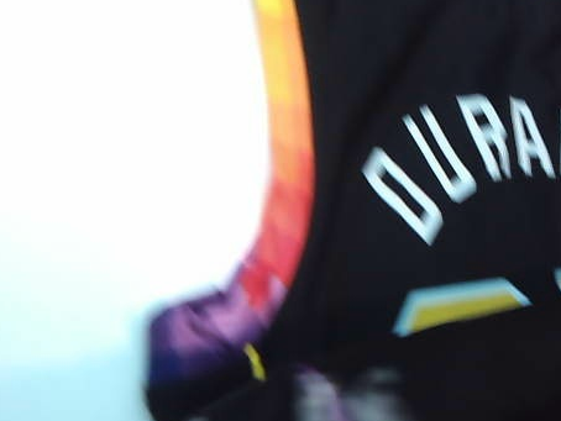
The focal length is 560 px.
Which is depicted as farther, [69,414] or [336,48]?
[336,48]

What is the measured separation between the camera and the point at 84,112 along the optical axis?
0.205 m

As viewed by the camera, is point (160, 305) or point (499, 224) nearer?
point (160, 305)

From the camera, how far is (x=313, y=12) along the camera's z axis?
0.269 metres

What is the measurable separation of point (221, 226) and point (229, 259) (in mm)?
13

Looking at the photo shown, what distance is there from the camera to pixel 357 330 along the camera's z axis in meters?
0.228

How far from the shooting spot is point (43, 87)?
0.201m

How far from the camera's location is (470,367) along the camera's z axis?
236 mm

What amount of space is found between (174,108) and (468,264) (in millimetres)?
155

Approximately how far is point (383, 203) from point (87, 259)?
127mm

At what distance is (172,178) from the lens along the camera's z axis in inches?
8.34

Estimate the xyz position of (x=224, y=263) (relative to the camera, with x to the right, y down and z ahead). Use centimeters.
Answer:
(-2.1, 2.0, 21.1)

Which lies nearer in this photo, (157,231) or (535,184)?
(157,231)

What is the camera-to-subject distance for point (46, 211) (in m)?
0.189

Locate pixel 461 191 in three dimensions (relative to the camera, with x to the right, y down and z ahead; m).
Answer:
(0.089, -0.009, 0.273)

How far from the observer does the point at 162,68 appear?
0.735ft

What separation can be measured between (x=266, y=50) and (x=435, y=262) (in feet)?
0.404

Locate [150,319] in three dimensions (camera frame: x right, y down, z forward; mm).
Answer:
(-45, 37, 193)

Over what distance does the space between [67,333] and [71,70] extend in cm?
9.4

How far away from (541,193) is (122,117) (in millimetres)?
219

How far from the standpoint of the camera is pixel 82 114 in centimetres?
20.4
